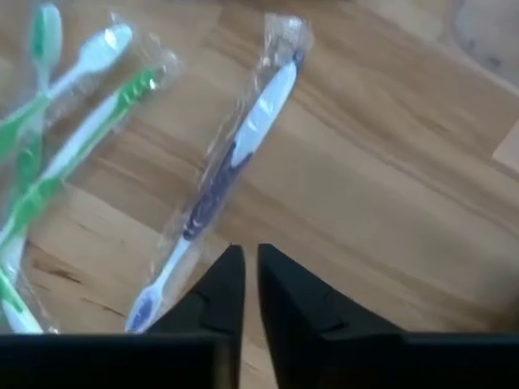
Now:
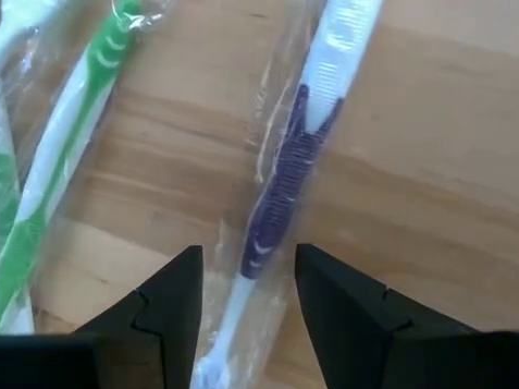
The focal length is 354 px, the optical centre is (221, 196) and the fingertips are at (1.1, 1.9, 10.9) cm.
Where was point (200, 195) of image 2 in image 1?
[164, 187]
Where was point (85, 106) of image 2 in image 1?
[107, 121]
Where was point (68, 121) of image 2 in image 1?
[95, 127]
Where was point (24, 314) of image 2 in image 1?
[20, 242]
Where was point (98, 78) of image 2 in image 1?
[119, 107]
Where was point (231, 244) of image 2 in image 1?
[177, 219]
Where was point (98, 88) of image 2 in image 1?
[118, 113]
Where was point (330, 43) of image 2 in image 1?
[253, 126]
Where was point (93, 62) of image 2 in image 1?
[120, 98]
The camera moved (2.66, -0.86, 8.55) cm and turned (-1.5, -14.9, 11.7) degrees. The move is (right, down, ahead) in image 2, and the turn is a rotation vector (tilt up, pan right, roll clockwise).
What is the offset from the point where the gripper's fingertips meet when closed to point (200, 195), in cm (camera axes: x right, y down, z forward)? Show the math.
Same point in image 1: (164, 187)
Lens distortion: small
Without the rotation = (164, 187) rotated by (1.5, 14.9, -11.7) degrees = (254, 180)
Shift in x = 254 - 200 = 54 px
Pixels from centre = 254 - 221 = 33 px
Depth = (focal length * move right - pixels from centre * move ahead) / shift = (354 * 2.66 - 33 * 8.55) / 54 = (941.64 - 282.15) / 54 = 659.49 / 54 = 12.2 cm
Right of the camera = (x - centre x) * depth / focal length = (200 - 221) * 12.2 / 354 = -0.7 cm
Down from the camera = (y - centre y) * depth / focal length = (195 - 196) * 12.2 / 354 = 0.0 cm
From the fingertips = (right, down, depth) - fingertips = (-0.7, 0.0, 12.2) - (1.1, 1.9, 10.9) = (-1.8, -1.9, 1.3) cm
Between the fingers? no
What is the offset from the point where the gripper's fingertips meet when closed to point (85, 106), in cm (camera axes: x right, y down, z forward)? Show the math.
Same point in image 1: (107, 121)
Lens distortion: small
Without the rotation = (107, 121) rotated by (1.5, 14.9, -11.7) degrees = (189, 130)
Shift in x = 189 - 85 = 104 px
Pixels from centre = 189 - 221 = -32 px
Depth = (focal length * move right - pixels from centre * move ahead) / shift = (354 * 2.66 - (-32) * 8.55) / 104 = (941.64 - (-273.6)) / 104 = 1215.24 / 104 = 11.7 cm
Right of the camera = (x - centre x) * depth / focal length = (85 - 221) * 11.7 / 354 = -4.5 cm
Down from the camera = (y - centre y) * depth / focal length = (106 - 196) * 11.7 / 354 = -3.0 cm
From the fingertips = (right, down, depth) - fingertips = (-4.5, -3.0, 11.7) - (1.1, 1.9, 10.9) = (-5.6, -4.9, 0.8) cm
Between the fingers? no
